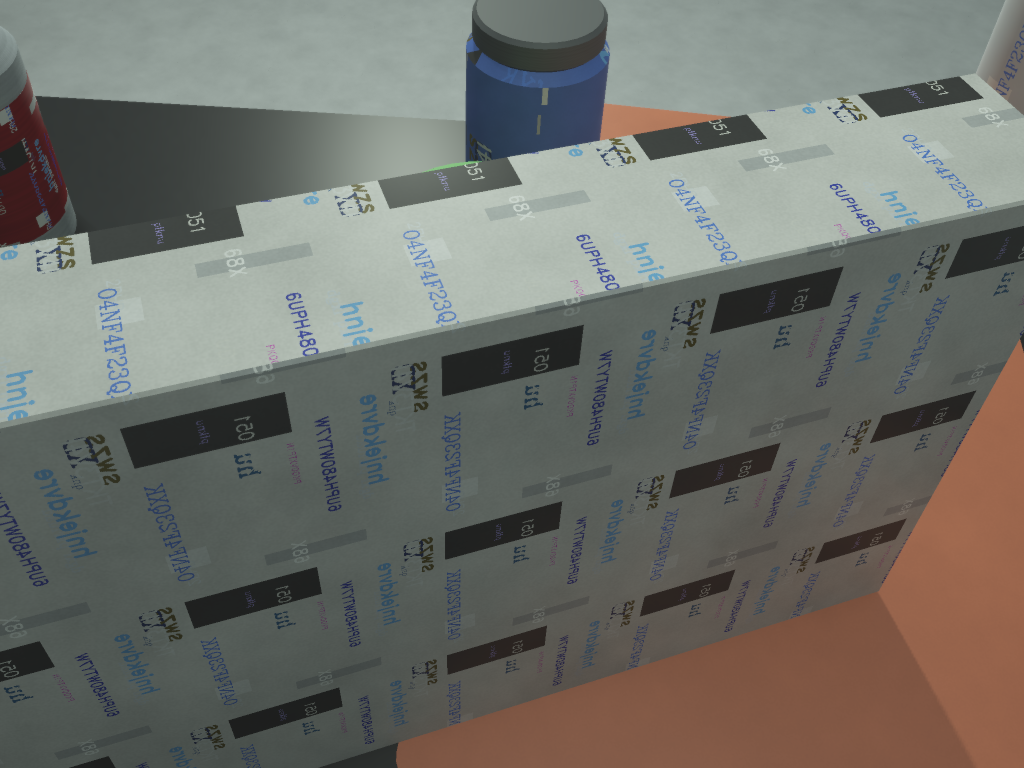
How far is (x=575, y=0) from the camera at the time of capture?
50.2 centimetres

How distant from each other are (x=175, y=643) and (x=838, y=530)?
0.705 ft

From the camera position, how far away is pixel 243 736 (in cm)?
32.1

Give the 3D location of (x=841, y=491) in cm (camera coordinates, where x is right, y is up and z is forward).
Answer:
(10.5, -3.4, 33.7)

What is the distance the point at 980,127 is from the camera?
28.0 cm

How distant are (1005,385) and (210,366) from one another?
0.40 m

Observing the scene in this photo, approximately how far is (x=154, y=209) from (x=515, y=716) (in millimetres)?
330

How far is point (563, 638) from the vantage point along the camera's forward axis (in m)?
0.35

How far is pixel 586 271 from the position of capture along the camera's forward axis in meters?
0.24

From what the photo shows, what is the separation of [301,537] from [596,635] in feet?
0.43

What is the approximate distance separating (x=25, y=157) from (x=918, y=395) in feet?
1.30

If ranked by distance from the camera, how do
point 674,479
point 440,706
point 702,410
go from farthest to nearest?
point 440,706
point 674,479
point 702,410

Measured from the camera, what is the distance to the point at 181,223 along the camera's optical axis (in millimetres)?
242

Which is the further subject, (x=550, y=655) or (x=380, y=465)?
(x=550, y=655)

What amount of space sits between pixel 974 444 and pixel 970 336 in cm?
18.5

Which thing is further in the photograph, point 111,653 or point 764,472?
point 764,472

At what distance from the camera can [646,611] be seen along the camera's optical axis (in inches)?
13.88

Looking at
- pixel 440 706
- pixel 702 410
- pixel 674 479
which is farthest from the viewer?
pixel 440 706

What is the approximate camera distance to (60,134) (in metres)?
0.59

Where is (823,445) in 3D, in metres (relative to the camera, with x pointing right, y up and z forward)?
(0.092, -0.018, 0.312)

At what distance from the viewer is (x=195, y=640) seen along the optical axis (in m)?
0.28

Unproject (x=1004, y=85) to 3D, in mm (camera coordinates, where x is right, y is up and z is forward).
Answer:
(244, 148, 525)

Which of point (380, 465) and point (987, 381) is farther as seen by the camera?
point (987, 381)
